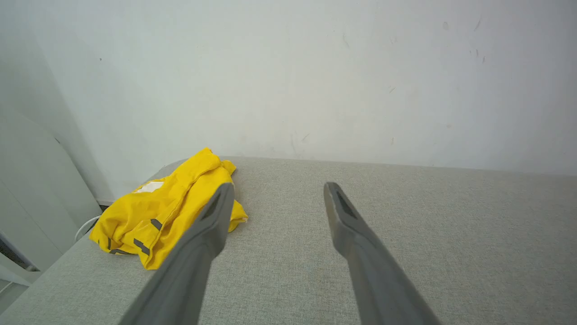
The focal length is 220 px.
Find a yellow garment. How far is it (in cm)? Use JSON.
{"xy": [143, 224], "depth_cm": 28.2}
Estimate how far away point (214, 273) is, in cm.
25.0
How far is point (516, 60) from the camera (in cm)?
45.1
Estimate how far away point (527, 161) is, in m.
0.56
